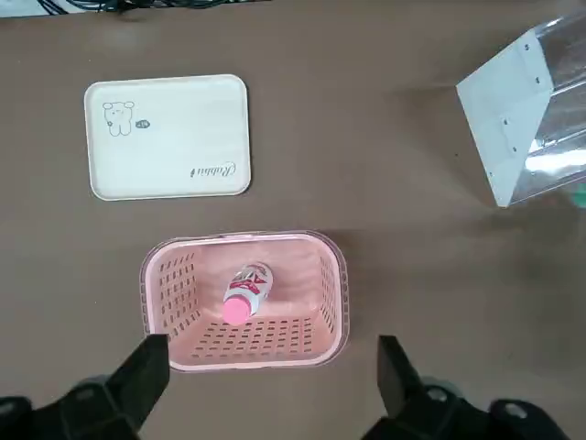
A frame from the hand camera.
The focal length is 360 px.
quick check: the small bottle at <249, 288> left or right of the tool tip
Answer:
left
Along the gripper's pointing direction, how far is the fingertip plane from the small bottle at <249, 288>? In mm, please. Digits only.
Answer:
353
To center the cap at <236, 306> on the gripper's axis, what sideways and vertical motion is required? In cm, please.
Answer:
left 7.5, down 9.9
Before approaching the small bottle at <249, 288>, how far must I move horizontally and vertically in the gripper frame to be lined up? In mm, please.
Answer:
left 63, down 87
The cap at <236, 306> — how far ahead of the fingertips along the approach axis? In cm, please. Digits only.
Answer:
31.0
